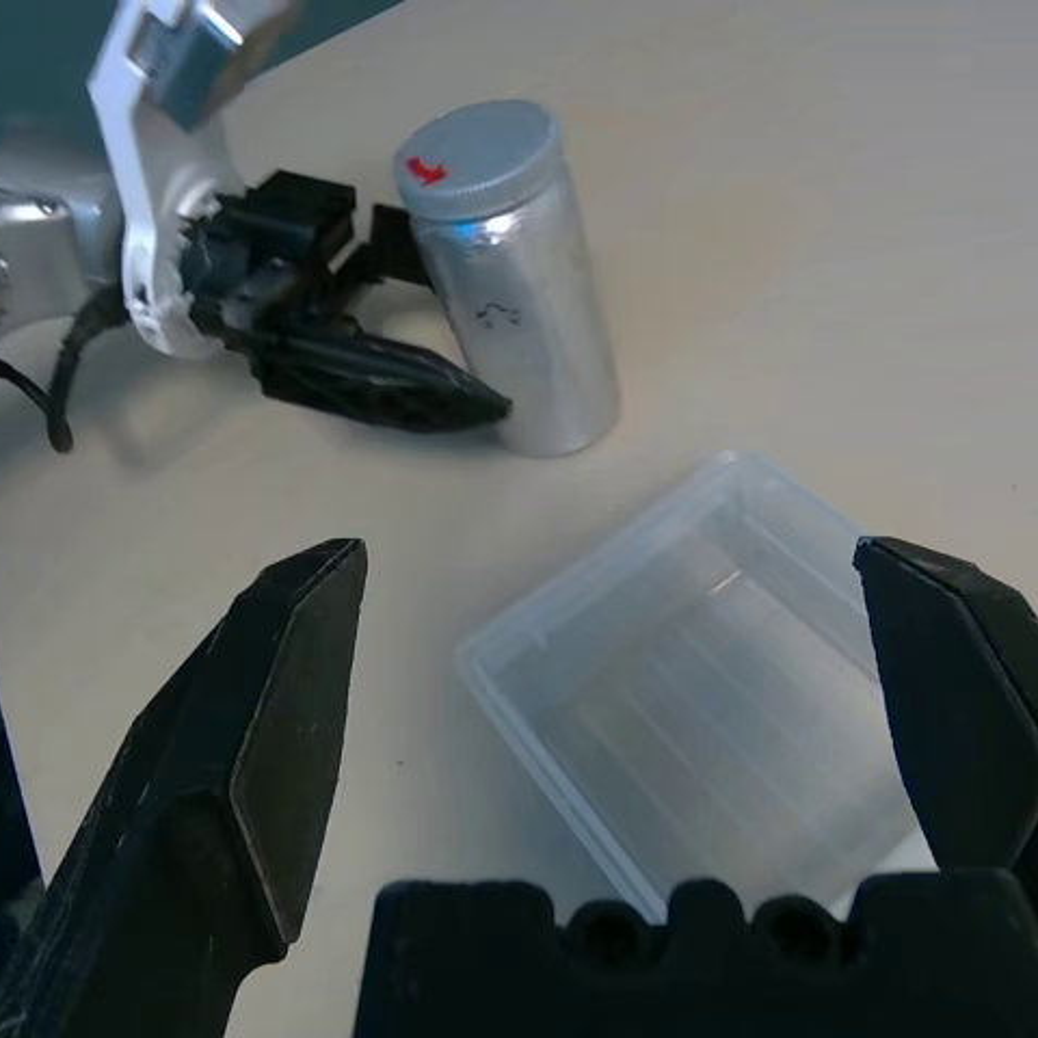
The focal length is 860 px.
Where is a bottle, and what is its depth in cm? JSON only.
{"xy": [515, 284], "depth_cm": 25.6}
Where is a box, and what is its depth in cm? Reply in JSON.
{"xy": [697, 693], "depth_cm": 24.1}
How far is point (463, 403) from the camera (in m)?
0.275
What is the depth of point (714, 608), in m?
0.257
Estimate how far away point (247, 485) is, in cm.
34.1
